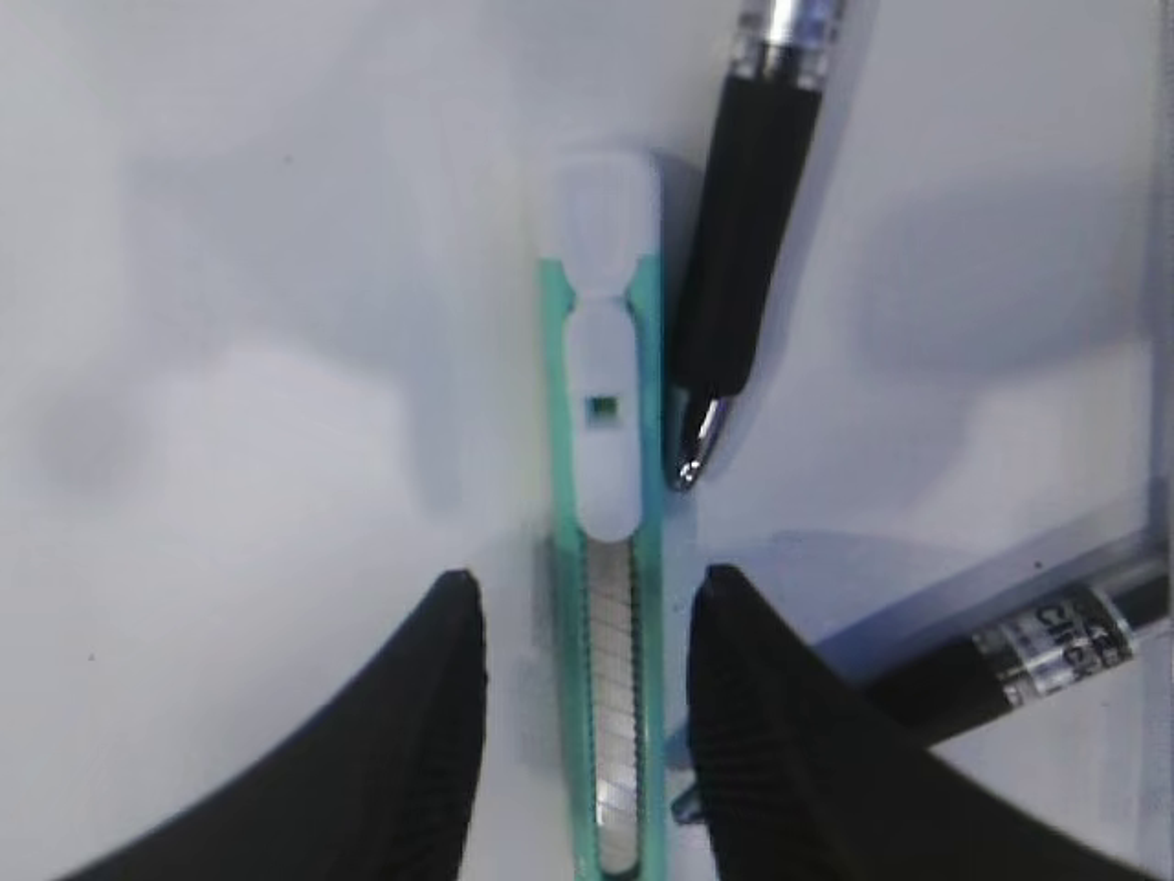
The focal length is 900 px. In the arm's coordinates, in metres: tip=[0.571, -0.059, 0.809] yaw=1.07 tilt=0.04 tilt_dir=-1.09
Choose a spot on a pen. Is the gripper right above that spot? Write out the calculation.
Pen: at (773, 92)
Spot straight below the gripper: (582, 564)
Offset right in the image ≈ 0.021 m
Offset up in the image ≈ 0.063 m
Image right, in the arm's axes = (cos(yaw), sin(yaw)) = (cos(1.07), sin(1.07)) = (0.480, 0.877)
Image up, in the arm's axes = (-sin(yaw), cos(yaw)) = (-0.877, 0.480)
Move = offset right * image right + offset up * image up = 0.021 * (0.480, 0.877) + 0.063 * (-0.877, 0.480) = (-0.045, 0.049) m
Target = tip + move = (0.571, -0.059) + (-0.045, 0.049) = (0.526, -0.010) m
Length of the move = sqrt((-0.045)^2 + 0.049^2) = 0.067 m
Lined up (within 0.02 m)? 0.067 >= 0.02, so no
